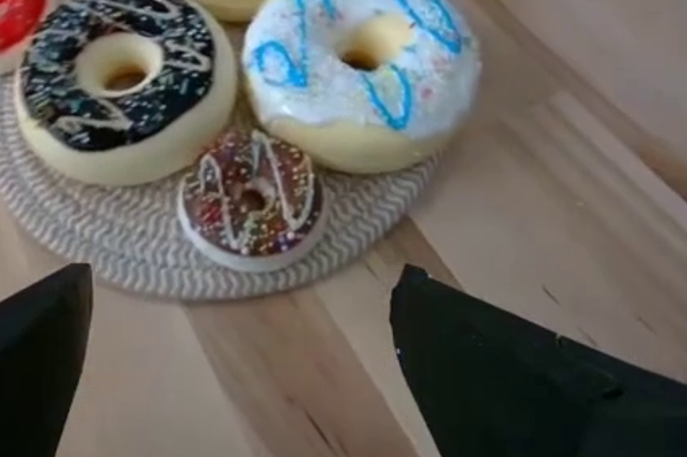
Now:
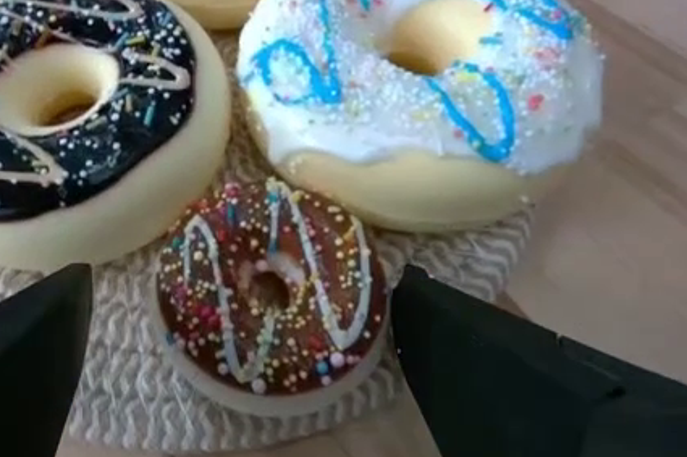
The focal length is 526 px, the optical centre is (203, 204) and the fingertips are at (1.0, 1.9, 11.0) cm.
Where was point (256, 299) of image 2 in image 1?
[244, 205]
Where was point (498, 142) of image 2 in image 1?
[399, 118]
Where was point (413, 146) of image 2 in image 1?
[347, 117]
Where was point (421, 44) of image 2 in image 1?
[368, 45]
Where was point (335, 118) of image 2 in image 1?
[301, 97]
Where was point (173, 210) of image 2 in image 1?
[194, 150]
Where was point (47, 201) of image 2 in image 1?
[118, 140]
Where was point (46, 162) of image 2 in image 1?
[118, 115]
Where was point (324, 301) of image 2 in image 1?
[284, 203]
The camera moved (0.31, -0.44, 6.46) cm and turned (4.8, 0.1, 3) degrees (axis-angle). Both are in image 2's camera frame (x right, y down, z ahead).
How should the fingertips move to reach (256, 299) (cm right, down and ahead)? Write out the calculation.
Same point in image 1: (244, 205)
Lens distortion: small
With the camera's turn undone = (244, 205) rotated by (-4.8, -0.1, -3) degrees = (244, 247)
Disparity in y = 247 - 299 = -52 px
Pixels from centre = 247 - 204 = 43 px
Depth = (focal length * move down - pixels from centre * move ahead) / disparity = (526 * (-0.44) - 43 * 6.46) / (-52) = (-231.44 - 277.78) / (-52) = -509.22 / (-52) = 9.8 cm
Right of the camera = (x - centre x) * depth / focal length = (256 - 203) * 9.8 / 526 = 1.0 cm
Down from the camera = (y - centre y) * depth / focal length = (299 - 204) * 9.8 / 526 = 1.8 cm
From the fingertips = (right, down, depth) - fingertips = (1.0, 1.8, 9.8) - (1.0, 1.9, 11.0) = (0.0, -0.1, -1.2) cm
Is that point where the fingertips would close? yes
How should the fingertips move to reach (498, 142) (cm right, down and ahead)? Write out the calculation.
Same point in image 1: (399, 118)
Lens distortion: small
With the camera's turn undone = (399, 118) rotated by (-4.8, -0.1, -3) degrees = (392, 153)
Disparity in x = 392 - 498 = -106 px
Pixels from centre = 392 - 203 = 189 px
Depth = (focal length * move right - pixels from centre * move ahead) / disparity = (526 * 0.31 - 189 * 6.46) / (-106) = (163.06 - 1220.94) / (-106) = -1057.88 / (-106) = 10.0 cm
Right of the camera = (x - centre x) * depth / focal length = (498 - 203) * 10.0 / 526 = 5.6 cm
Down from the camera = (y - centre y) * depth / focal length = (142 - 204) * 10.0 / 526 = -1.2 cm
From the fingertips = (right, down, depth) - fingertips = (5.6, -1.2, 10.0) - (1.0, 1.9, 11.0) = (4.6, -3.1, -1.0) cm
Is that point where the fingertips would close? no
